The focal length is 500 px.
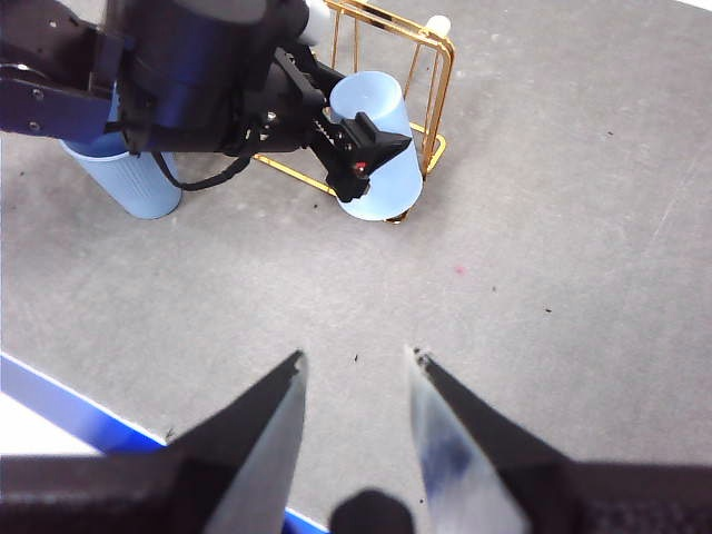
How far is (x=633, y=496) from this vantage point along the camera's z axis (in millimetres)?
55

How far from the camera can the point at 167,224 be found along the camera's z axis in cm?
49.2

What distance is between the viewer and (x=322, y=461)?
15.88 inches

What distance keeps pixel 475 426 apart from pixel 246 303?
1.280 ft

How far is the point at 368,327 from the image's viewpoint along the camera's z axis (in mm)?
455

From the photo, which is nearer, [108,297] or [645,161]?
[108,297]

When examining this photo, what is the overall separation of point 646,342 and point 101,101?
46.7 cm

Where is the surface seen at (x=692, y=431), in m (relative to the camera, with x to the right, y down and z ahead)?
(0.278, 0.141, 0.427)

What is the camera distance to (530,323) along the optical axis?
0.463m

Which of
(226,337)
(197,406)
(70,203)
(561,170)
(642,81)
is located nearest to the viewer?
(197,406)

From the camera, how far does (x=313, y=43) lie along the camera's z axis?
12.99 inches

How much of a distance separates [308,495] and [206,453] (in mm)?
348

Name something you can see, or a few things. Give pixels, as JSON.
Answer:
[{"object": "blue strip", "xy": [68, 412]}, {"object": "rack", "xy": [429, 68]}]

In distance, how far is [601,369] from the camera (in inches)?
17.58

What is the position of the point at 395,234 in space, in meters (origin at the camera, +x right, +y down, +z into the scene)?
(0.031, -0.031, 0.500)

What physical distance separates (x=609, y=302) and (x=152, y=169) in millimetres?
431

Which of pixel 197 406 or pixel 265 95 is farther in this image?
pixel 197 406

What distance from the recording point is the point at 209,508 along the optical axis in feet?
0.214
